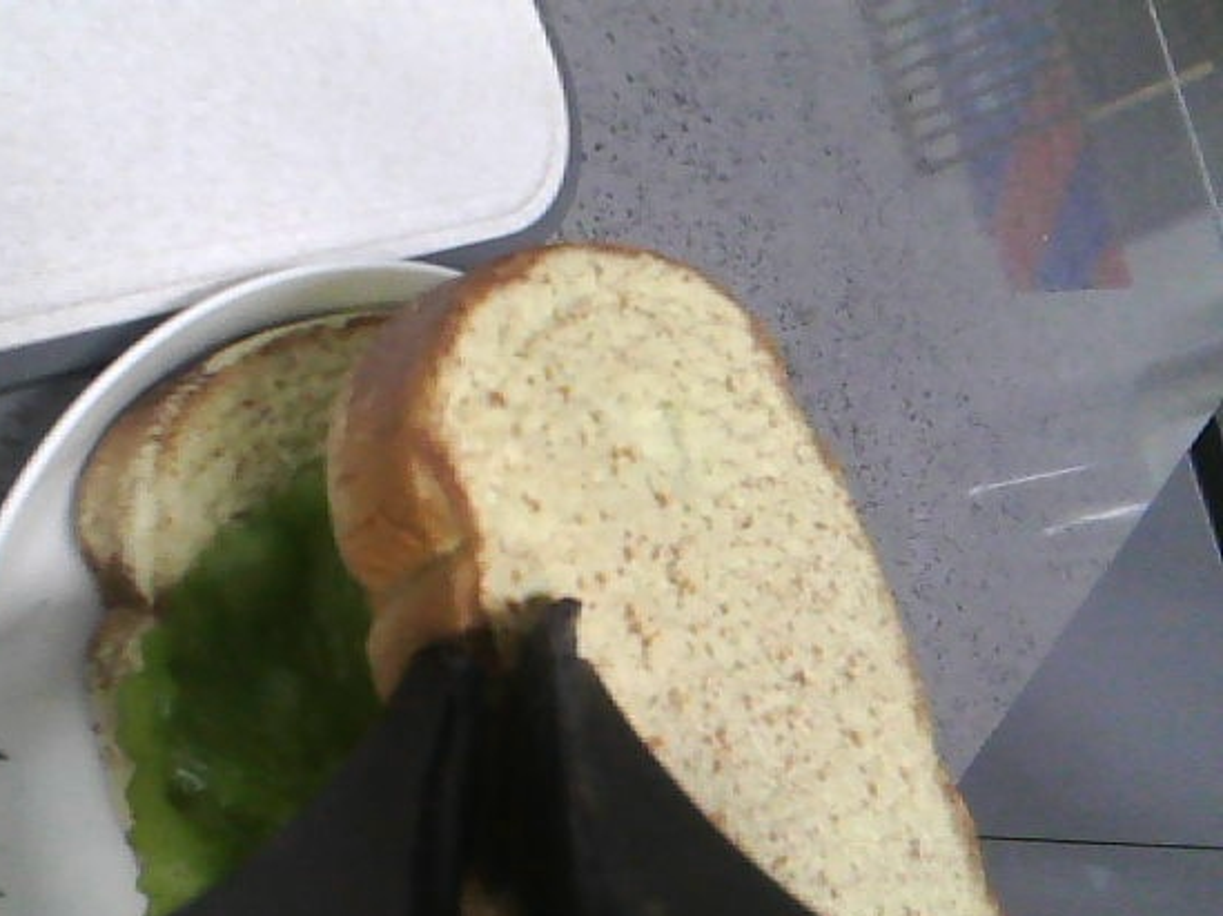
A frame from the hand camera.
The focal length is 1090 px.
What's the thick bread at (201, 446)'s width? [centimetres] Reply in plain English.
In reality, the thick bread at (201, 446) is 2.2 cm wide.
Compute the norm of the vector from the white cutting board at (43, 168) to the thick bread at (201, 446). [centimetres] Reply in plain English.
The straight-line distance between the white cutting board at (43, 168) and the thick bread at (201, 446) is 5.3 cm.
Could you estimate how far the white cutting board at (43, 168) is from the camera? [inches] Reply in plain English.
Looking through the camera, the white cutting board at (43, 168) is about 6.8 in away.
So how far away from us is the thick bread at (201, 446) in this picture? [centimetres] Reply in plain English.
The z-distance from the camera to the thick bread at (201, 446) is 16.4 cm.
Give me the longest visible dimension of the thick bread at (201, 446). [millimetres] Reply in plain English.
From one end to the other, the thick bread at (201, 446) is roughly 61 mm.
